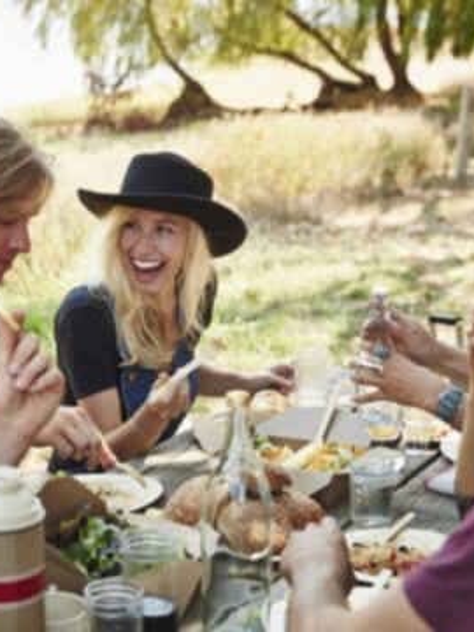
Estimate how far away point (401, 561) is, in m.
2.237
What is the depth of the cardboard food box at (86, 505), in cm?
184.2
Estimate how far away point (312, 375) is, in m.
3.293
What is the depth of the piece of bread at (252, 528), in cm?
197.9
